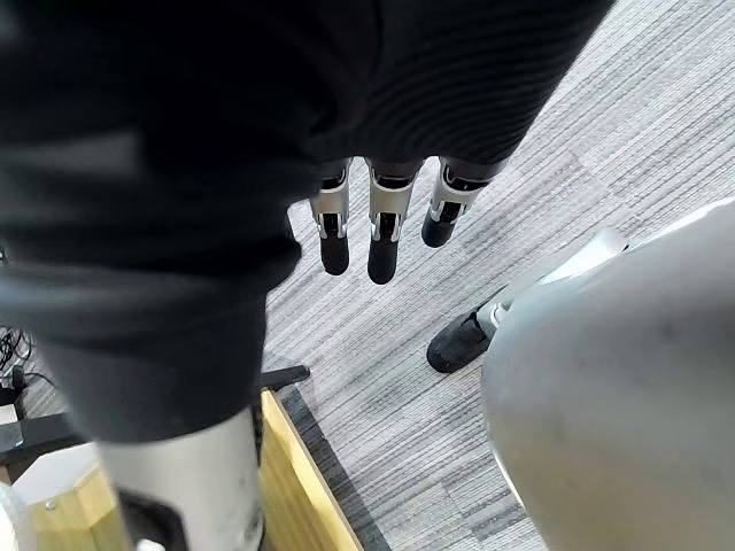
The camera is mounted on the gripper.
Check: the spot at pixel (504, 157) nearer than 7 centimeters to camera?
no
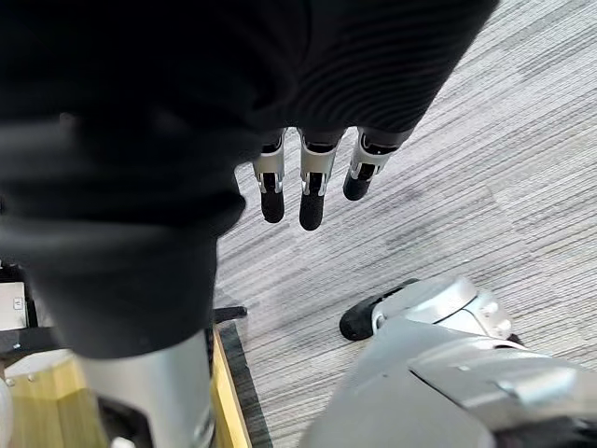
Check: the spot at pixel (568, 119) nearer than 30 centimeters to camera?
no
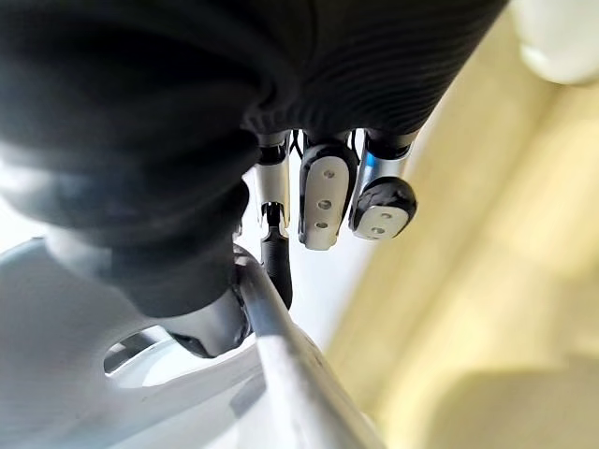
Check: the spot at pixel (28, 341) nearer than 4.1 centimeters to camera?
no
